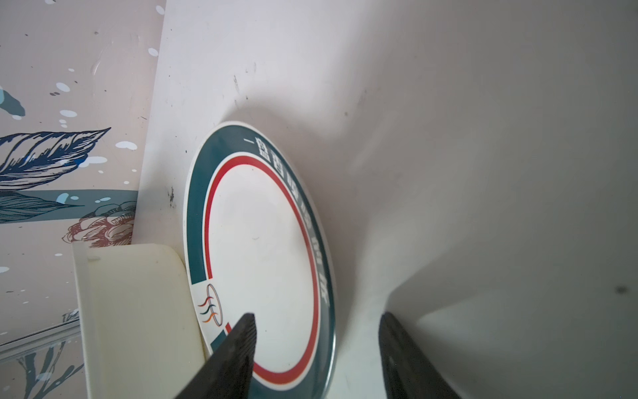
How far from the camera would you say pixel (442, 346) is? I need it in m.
It's roughly 0.081 m from the lens.
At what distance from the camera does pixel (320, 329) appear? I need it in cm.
Approximately 11.0 cm.
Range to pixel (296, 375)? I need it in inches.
It's roughly 5.1 in from the lens.
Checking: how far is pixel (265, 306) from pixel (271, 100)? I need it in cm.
Estimated: 12.4 cm.
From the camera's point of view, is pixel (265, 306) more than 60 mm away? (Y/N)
Y.
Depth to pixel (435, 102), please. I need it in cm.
The camera is 7.8 cm from pixel (435, 102).
